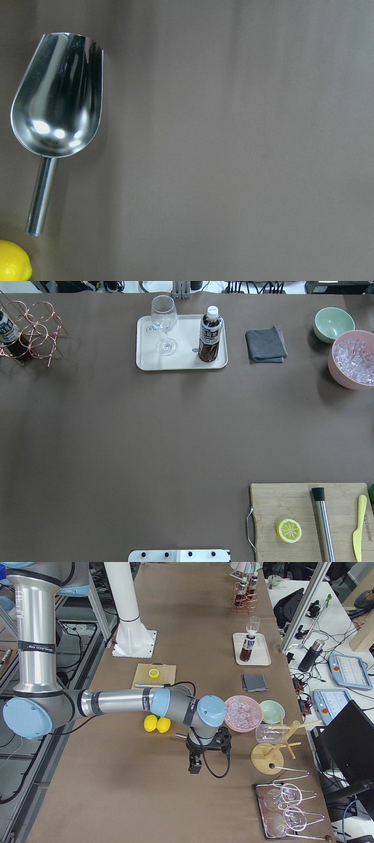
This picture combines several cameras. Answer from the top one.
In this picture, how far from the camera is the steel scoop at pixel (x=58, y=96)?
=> It's roughly 31.7 centimeters from the lens.
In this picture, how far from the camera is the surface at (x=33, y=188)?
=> It's roughly 35.9 centimeters from the lens.
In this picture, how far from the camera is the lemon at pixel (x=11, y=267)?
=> It's roughly 33.0 centimeters from the lens.
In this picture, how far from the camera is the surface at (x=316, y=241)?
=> It's roughly 39.8 centimeters from the lens.
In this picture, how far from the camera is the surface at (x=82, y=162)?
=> It's roughly 35.7 centimeters from the lens.
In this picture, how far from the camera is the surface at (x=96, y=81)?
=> It's roughly 32.4 centimeters from the lens.
